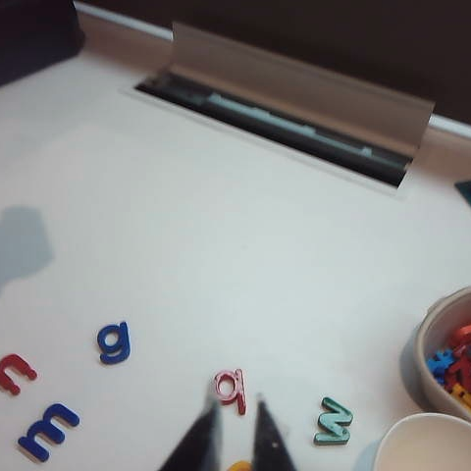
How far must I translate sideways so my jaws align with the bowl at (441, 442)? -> right: 98 mm
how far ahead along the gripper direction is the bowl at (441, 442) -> 92 mm
